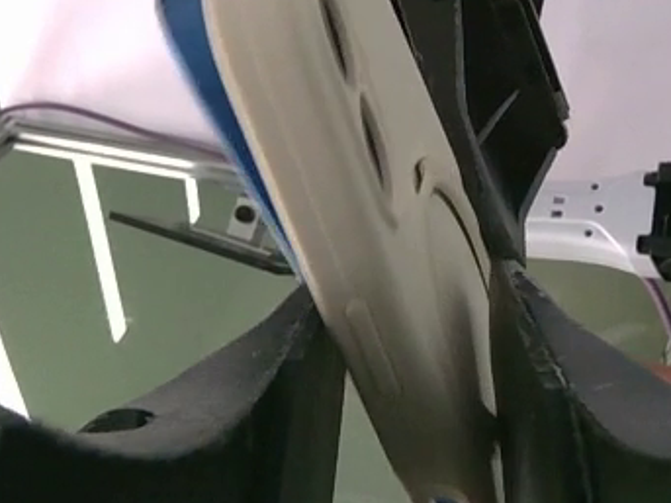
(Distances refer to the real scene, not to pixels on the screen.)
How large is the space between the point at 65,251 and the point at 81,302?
11.8cm

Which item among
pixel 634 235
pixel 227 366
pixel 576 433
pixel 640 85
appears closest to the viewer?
pixel 576 433

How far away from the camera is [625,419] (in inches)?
2.85

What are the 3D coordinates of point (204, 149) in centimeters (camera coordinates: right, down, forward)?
(-16.5, -13.1, 99.2)

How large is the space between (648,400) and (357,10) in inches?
2.92

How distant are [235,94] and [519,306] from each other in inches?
1.99

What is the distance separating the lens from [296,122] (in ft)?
0.341

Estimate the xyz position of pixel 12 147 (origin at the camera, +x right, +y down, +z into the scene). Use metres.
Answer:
(-0.419, -0.137, 1.041)

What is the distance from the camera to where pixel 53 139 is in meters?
1.025

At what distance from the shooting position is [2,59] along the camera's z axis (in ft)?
3.236

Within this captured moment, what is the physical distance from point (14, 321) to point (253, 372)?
1.548m

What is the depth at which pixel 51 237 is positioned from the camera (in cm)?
131.9

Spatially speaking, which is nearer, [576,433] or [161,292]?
[576,433]

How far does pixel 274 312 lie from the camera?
0.375ft

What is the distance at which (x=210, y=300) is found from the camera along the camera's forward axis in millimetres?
1280

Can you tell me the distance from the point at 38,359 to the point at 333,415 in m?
1.577

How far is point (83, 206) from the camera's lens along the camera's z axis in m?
1.241

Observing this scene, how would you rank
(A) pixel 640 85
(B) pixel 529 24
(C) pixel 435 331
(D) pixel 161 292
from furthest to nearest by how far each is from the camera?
(D) pixel 161 292 → (A) pixel 640 85 → (B) pixel 529 24 → (C) pixel 435 331

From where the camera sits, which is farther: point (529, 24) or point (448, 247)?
point (529, 24)

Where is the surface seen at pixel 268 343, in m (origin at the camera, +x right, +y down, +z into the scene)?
(-0.008, 0.012, 0.101)

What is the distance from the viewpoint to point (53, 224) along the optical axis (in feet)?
4.258

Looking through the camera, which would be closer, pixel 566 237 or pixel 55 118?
pixel 566 237

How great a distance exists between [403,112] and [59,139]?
971 millimetres
